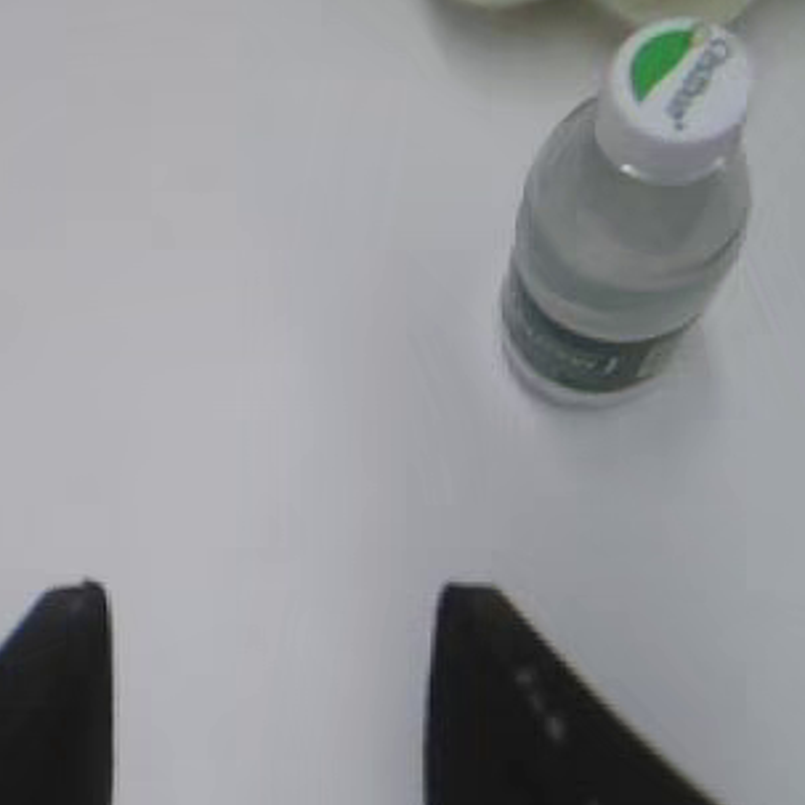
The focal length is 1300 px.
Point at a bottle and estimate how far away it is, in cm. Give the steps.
Location: (625, 221)
Edges: (525, 188), (746, 232)
Size in pixels = sqrt((746 - 525)^2 + (232 - 188)^2) = 225 px
True size: about 5.6 cm
Distance = focal length * true size / size in pixels = 1300 * 5.6 / 225 = 32.4 cm
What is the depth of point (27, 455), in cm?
45.7
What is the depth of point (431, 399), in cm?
44.7
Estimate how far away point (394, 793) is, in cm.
41.1
